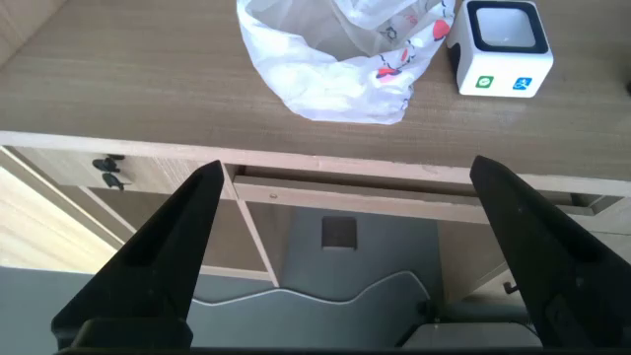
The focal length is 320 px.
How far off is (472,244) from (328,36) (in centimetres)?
61.3

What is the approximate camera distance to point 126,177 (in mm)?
469

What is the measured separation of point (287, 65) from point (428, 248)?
861 millimetres

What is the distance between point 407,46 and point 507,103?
0.489 feet

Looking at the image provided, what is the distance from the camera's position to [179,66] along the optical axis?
44.3 cm

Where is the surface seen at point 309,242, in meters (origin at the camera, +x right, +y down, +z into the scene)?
(-0.026, 0.183, 1.060)

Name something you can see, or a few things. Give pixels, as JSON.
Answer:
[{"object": "bag", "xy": [335, 59]}]

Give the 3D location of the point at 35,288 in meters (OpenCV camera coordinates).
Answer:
(-0.889, 0.321, 1.020)

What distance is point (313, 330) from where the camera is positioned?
926 millimetres

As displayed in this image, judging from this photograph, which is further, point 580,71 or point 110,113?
point 580,71

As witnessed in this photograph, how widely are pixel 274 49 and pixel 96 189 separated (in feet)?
1.409

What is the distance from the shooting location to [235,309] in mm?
960

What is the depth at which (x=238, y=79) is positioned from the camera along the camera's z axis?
16.90 inches

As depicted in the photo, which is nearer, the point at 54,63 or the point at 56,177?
the point at 54,63

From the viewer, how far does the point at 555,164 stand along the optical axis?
36.4 cm

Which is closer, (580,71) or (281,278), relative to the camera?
(580,71)

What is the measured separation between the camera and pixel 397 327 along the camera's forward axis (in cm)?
92.5

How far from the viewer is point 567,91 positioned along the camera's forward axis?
0.430 meters
